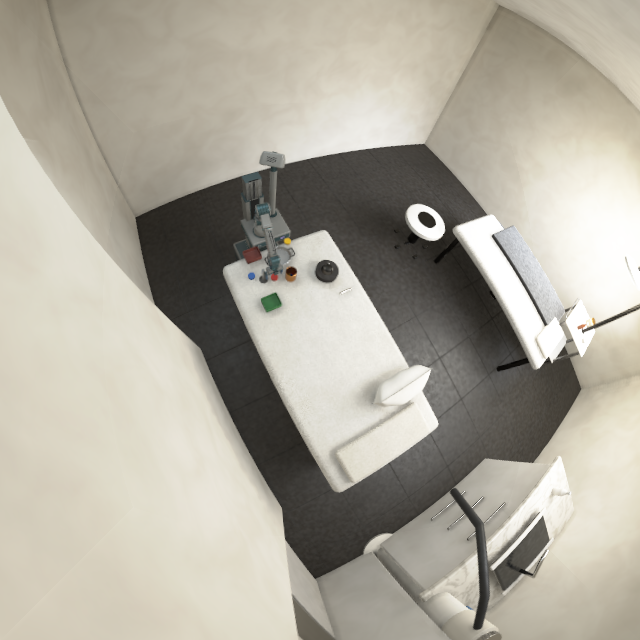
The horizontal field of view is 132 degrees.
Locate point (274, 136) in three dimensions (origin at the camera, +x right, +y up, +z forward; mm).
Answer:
(-575, 2319, 2940)

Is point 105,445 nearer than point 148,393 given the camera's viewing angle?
Yes

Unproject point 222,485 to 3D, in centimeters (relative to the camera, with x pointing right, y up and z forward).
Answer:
(-45.4, -77.1, 107.6)

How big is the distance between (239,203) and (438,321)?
281.1 cm

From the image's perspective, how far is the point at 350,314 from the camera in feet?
6.966

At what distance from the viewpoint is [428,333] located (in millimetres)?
2974

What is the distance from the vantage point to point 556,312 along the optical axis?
2.534m

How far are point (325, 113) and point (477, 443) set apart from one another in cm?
448.5

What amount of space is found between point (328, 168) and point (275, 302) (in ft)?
8.558

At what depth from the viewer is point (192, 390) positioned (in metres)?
1.485

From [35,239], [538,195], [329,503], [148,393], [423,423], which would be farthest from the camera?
[538,195]

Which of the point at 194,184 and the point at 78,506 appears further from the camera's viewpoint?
the point at 194,184

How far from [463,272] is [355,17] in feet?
11.312

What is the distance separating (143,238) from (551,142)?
5.511 meters

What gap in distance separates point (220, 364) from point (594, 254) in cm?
494.2

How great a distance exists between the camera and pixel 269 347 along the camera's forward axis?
6.368ft

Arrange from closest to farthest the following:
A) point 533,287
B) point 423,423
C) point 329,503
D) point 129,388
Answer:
point 129,388 < point 423,423 < point 329,503 < point 533,287

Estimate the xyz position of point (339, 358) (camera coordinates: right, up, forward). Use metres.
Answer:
(0.142, -0.280, 1.997)

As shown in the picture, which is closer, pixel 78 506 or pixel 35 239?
pixel 78 506

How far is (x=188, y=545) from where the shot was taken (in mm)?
500

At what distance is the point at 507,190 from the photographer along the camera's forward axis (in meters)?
3.343

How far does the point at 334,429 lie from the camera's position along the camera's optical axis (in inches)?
71.81

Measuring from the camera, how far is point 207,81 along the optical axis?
182.3cm
